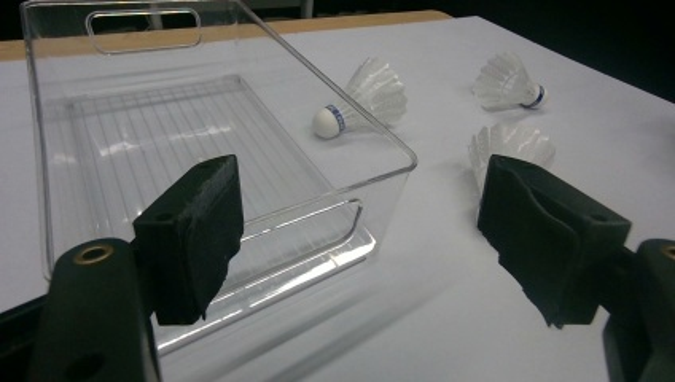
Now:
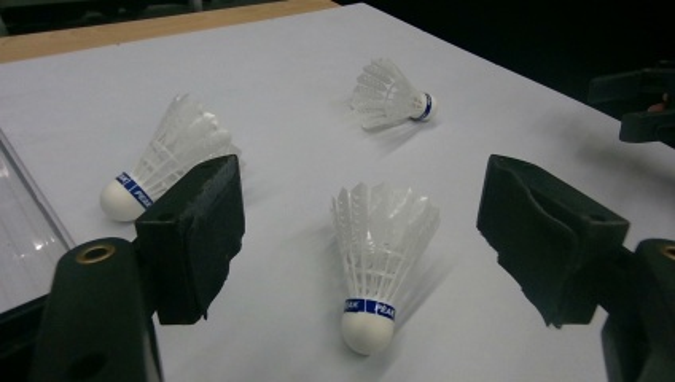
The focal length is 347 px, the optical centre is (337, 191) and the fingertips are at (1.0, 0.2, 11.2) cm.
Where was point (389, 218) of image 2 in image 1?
[519, 147]
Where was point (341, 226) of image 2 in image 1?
[480, 152]
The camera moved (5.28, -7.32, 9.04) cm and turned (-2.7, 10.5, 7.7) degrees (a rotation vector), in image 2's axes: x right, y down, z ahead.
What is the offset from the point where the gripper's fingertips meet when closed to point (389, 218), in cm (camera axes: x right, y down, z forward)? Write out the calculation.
In image 1: (519, 147)
Lens distortion: small
Corrected for the turn = (519, 147) rotated by (2.7, -10.5, -7.7) degrees = (438, 116)
Disparity in y = 116 − 218 = -102 px
Pixels from centre = 116 − 191 = -75 px
Depth = (focal length × move down − pixels from centre × move ahead) / disparity = (347 × (-7.32) − (-75) × 9.04) / (-102) = (-2540.04 − (-678)) / (-102) = -1862.04 / (-102) = 18.3 cm
Right of the camera = (x − centre x) × depth / focal length = (389 − 337) × 18.3 / 347 = 2.7 cm
Down from the camera = (y − centre y) × depth / focal length = (218 − 191) × 18.3 / 347 = 1.4 cm
From the fingertips = (right, down, depth) − fingertips = (2.7, 1.4, 18.3) − (1.0, 0.2, 11.2) = (1.7, 1.2, 7.1) cm
Would closing now pinch that exact spot? no
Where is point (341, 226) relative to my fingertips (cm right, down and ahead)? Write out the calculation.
In image 1: (480, 152)
Lens distortion: small
Corrected for the turn = (480, 152) rotated by (2.7, -10.5, -7.7) degrees = (404, 124)
Disparity in y = 124 − 226 = -102 px
Pixels from centre = 124 − 191 = -67 px
Depth = (focal length × move down − pixels from centre × move ahead) / disparity = (347 × (-7.32) − (-67) × 9.04) / (-102) = (-2540.04 − (-605.68)) / (-102) = -1934.36 / (-102) = 19.0 cm
Right of the camera = (x − centre x) × depth / focal length = (341 − 337) × 19.0 / 347 = 0.2 cm
Down from the camera = (y − centre y) × depth / focal length = (226 − 191) × 19.0 / 347 = 1.9 cm
From the fingertips = (right, down, depth) − fingertips = (0.2, 1.9, 19.0) − (1.0, 0.2, 11.2) = (-0.8, 1.7, 7.8) cm
Would closing now pinch that exact spot? no
